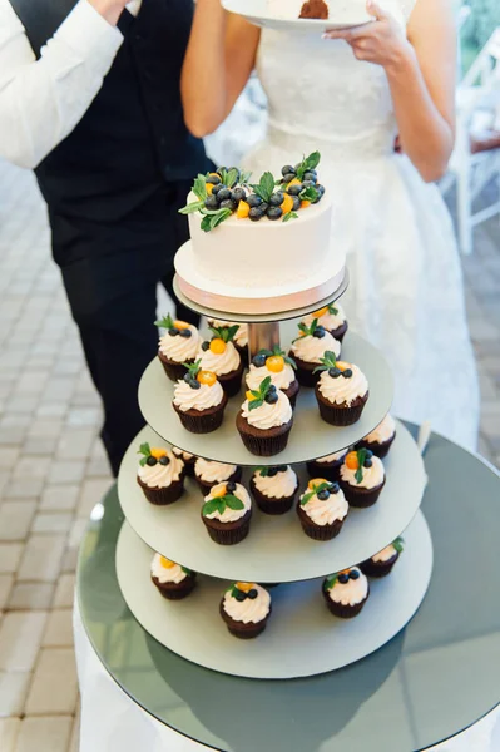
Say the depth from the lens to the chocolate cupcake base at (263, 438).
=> 1.29 m
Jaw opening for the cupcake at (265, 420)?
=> 0.07 m
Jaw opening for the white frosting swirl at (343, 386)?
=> 0.06 m
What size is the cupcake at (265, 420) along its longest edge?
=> 0.10 m
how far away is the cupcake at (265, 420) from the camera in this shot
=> 1.28 m
